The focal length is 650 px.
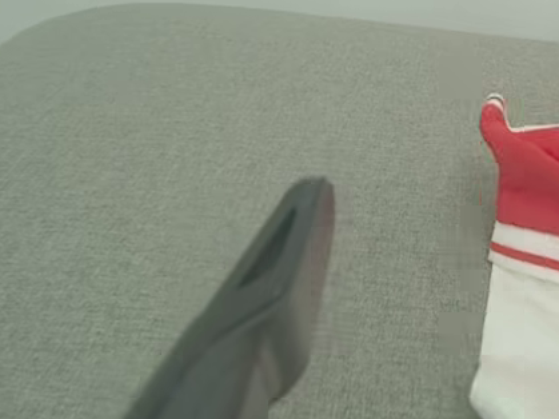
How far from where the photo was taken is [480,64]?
1.263ft

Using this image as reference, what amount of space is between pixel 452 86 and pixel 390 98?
1.59 inches

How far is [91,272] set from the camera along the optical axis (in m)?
0.269

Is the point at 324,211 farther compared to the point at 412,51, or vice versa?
the point at 412,51

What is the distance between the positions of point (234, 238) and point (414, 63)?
0.183m

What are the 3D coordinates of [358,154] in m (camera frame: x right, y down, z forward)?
(0.037, -0.027, 0.308)

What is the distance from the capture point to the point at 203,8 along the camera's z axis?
0.517 meters

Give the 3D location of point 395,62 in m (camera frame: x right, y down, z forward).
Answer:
(0.071, -0.092, 0.392)

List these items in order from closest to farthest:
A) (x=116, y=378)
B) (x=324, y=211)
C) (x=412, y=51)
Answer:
1. (x=324, y=211)
2. (x=116, y=378)
3. (x=412, y=51)

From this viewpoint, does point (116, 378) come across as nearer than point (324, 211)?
No

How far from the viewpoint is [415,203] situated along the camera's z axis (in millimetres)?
276

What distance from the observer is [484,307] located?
0.756 ft

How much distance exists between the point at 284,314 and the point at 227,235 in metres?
0.188

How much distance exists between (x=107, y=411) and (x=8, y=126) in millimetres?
196

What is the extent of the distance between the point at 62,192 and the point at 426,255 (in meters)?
0.162

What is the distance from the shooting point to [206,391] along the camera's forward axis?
0.254 feet

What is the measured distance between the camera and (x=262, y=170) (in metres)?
0.305

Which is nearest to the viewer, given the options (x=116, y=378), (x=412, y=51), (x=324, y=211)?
(x=324, y=211)

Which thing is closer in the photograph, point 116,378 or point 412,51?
point 116,378

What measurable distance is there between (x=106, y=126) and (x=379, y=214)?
155mm

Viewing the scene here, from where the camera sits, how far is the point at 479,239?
0.256 m

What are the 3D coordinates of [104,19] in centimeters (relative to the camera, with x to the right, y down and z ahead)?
(-12.5, -14.1, 50.8)

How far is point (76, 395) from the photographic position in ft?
0.748
